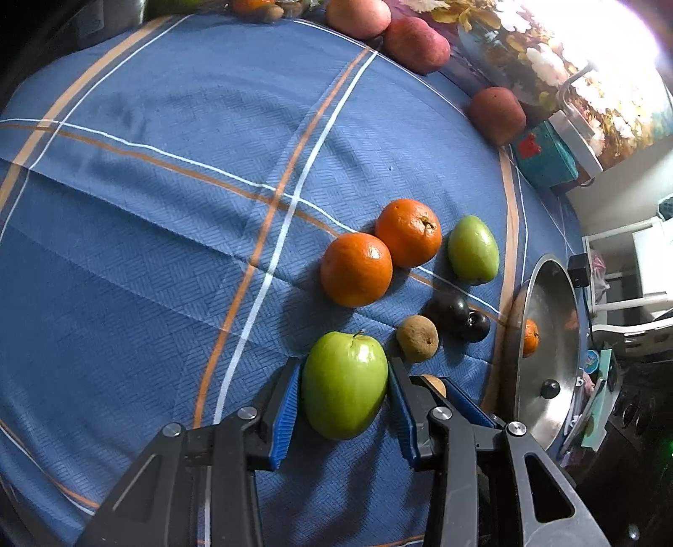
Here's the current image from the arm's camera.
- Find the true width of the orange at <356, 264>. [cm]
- 3.3 centimetres
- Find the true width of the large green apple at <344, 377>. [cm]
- 3.6 centimetres
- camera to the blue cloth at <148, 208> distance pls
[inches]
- 3.9 inches
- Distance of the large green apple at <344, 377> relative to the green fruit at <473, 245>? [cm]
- 11.9 centimetres
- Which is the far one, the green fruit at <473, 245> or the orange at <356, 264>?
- the green fruit
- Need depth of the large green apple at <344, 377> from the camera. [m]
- 0.097 metres
